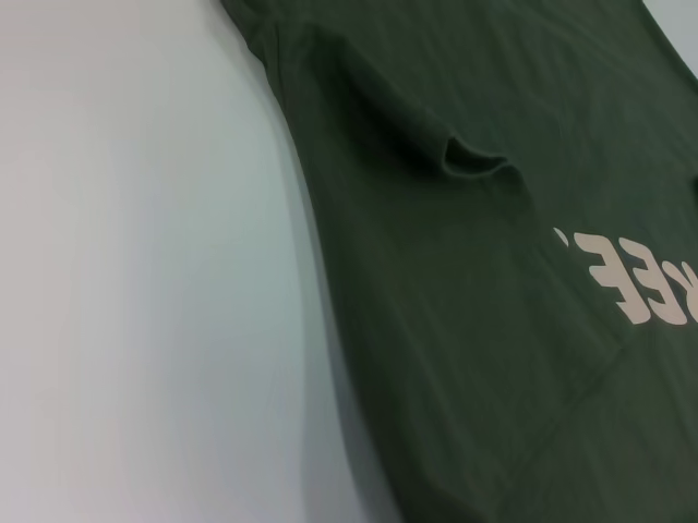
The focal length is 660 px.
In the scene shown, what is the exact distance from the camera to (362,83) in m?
0.284

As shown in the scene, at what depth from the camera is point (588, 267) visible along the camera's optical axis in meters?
0.345

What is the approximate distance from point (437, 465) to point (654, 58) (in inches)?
20.93

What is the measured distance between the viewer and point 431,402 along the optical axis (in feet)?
0.758

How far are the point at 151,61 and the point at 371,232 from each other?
107mm

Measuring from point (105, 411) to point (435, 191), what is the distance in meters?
0.180

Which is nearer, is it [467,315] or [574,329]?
[467,315]

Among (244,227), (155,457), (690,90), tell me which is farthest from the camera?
(690,90)

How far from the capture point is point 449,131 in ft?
0.906

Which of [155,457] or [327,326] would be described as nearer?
[155,457]

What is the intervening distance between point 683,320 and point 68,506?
332 mm

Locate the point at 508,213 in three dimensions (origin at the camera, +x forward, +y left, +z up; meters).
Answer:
(0.331, -0.083, 0.026)

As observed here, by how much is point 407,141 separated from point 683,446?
0.187m

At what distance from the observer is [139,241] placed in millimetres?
210

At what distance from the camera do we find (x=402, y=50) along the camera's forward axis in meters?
0.365

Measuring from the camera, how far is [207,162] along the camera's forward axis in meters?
0.244

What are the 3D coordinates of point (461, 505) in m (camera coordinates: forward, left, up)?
(0.215, -0.039, -0.077)

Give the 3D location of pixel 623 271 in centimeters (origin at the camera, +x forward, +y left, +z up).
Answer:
(36.5, -15.3, -0.3)

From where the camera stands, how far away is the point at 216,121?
258 mm

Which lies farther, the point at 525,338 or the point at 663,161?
the point at 663,161

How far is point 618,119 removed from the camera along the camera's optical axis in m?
0.480

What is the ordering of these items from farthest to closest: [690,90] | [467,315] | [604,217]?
[690,90] → [604,217] → [467,315]

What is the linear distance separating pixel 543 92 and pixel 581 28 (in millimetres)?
148
